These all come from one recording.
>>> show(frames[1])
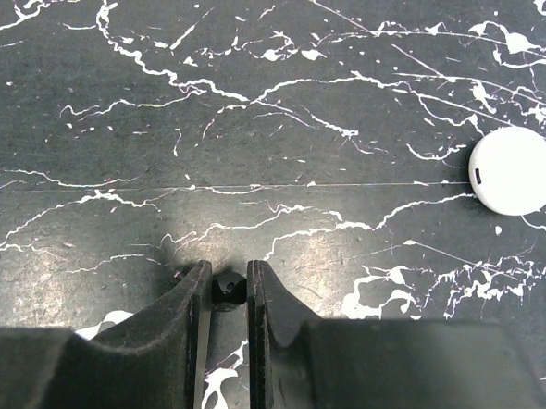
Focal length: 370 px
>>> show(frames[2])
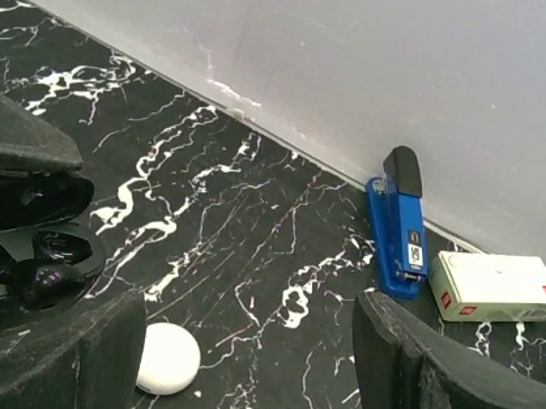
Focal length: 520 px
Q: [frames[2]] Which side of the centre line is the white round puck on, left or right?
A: Left.
